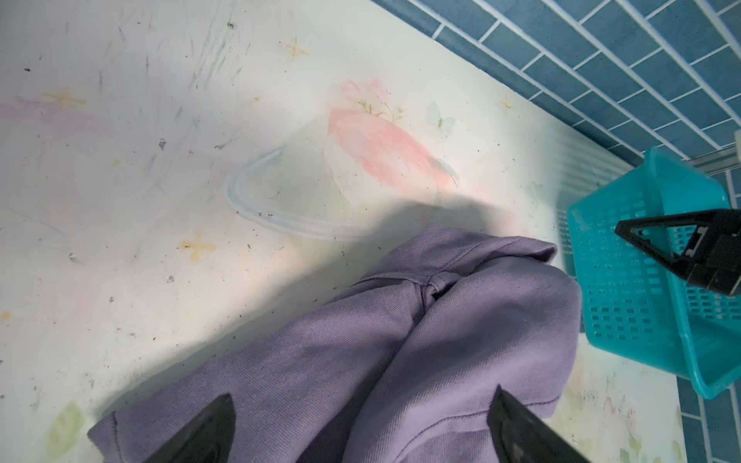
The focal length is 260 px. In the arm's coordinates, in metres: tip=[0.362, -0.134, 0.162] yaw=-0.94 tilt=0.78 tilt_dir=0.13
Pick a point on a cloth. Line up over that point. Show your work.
Cloth: at (401, 360)
Spot straight below the gripper: (303, 343)
Gap right in the image ≈ 0.063 m
Gap up in the image ≈ -0.011 m
Image right, in the arm's axes = (cos(yaw), sin(yaw)) = (cos(-0.94), sin(-0.94)) = (0.590, -0.808)
Image up, in the arm's axes = (-sin(yaw), cos(yaw)) = (0.808, 0.590)
Move = gap right * image right + gap up * image up = 0.063 * (0.590, -0.808) + (-0.011) * (0.808, 0.590) = (0.028, -0.057) m
Target = tip + move = (0.362, -0.134) + (0.028, -0.057) = (0.390, -0.191) m
Length of the move = sqrt(0.028^2 + (-0.057)^2) = 0.064 m
Already lined up (within 0.02 m)? 0.064 >= 0.02, so no
